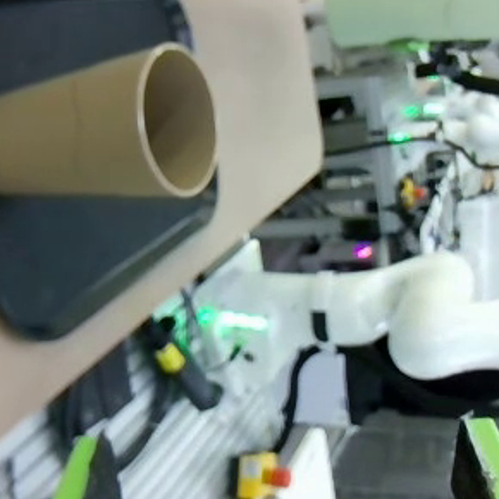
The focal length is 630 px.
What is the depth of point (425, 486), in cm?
369.5
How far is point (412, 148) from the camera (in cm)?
230.0
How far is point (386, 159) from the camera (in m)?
2.168
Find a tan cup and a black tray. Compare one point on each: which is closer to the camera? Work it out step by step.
Tan cup: at (121, 126), depth ~ 31.5 cm
Black tray: at (59, 255), depth ~ 48.0 cm
Compare the depths: 31.5 < 48.0
Closer to the camera: tan cup
